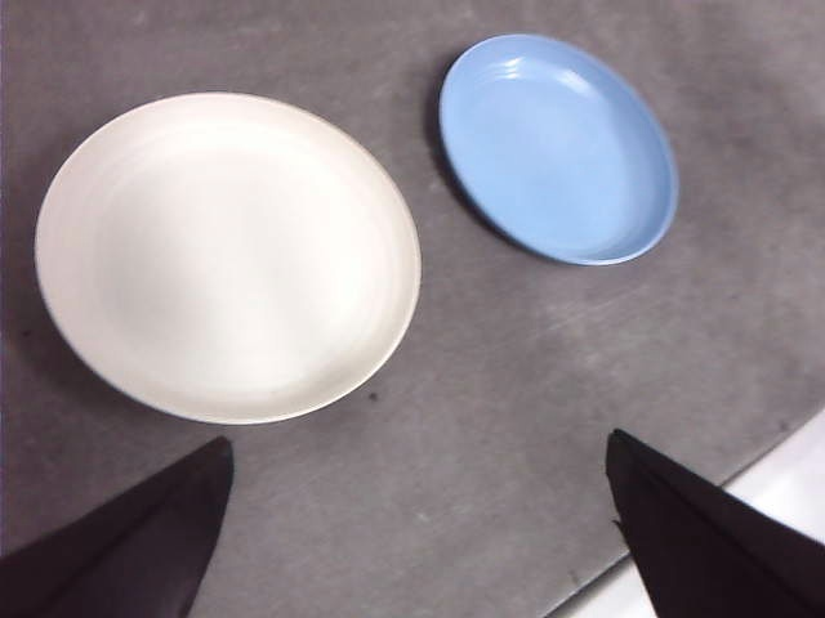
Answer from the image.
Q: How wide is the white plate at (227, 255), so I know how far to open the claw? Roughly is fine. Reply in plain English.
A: The real width of the white plate at (227, 255) is roughly 8 in.
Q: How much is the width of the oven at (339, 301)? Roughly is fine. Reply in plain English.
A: The camera can't see the oven from here.
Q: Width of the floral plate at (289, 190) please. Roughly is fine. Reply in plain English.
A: No floral plate in view, so I can't say.
